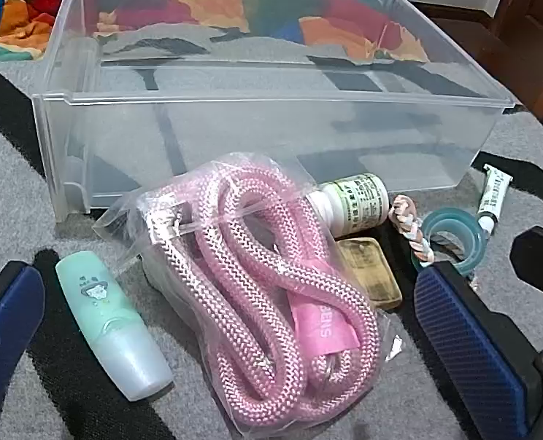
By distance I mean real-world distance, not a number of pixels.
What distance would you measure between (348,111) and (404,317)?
0.342 feet

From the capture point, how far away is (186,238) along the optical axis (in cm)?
16.7

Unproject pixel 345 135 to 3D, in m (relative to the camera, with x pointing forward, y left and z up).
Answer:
(0.218, -0.037, 0.041)

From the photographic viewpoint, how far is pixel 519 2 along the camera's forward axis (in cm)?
198.3

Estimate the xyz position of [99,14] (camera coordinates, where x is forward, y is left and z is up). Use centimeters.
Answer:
(27.5, 12.1, 14.3)

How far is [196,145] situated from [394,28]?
9.01 inches

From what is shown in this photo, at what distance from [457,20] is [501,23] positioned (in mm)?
270

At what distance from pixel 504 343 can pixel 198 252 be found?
11.6cm

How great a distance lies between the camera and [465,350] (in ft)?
0.29

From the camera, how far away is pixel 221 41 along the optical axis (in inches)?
12.54

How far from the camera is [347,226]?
8.81 inches

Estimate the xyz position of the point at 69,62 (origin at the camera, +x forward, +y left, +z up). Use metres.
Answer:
(0.208, 0.106, 0.081)

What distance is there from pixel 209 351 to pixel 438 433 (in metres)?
0.11

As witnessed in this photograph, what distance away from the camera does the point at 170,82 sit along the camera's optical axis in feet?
0.99

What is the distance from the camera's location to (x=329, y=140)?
0.714 feet

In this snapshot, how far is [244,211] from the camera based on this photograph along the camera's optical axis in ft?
0.60

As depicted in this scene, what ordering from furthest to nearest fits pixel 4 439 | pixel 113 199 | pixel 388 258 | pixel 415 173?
pixel 415 173 → pixel 388 258 → pixel 113 199 → pixel 4 439

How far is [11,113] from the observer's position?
248 mm

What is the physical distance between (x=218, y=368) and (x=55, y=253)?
96 millimetres

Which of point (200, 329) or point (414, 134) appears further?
point (414, 134)

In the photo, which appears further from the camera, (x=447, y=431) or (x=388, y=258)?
(x=388, y=258)

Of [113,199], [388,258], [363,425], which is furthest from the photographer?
[388,258]

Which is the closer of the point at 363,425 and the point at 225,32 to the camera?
the point at 363,425
